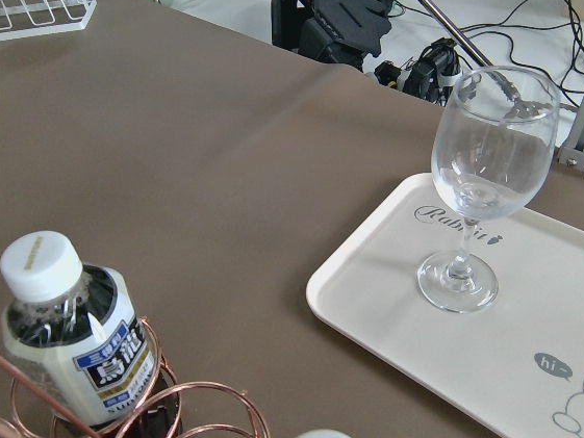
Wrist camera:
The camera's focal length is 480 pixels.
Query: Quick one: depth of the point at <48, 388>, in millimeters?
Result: Estimated at 265 mm.
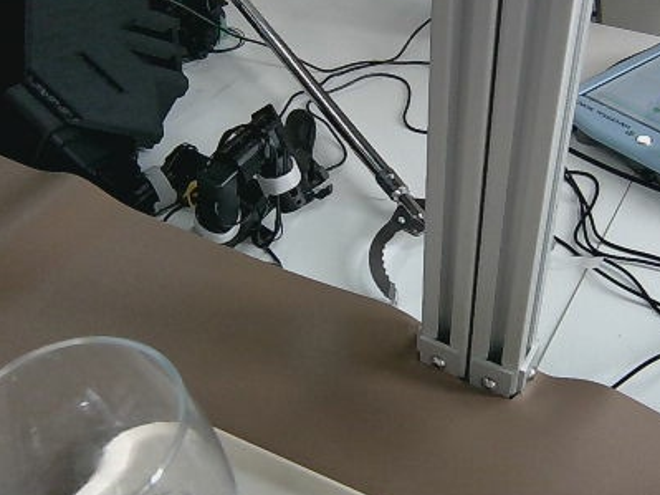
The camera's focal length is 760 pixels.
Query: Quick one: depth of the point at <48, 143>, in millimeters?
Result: Estimated at 678 mm.
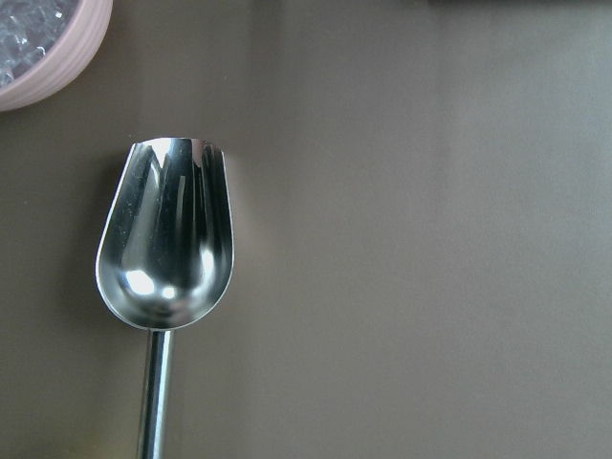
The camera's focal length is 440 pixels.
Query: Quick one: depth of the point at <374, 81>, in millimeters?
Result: Estimated at 358 mm.
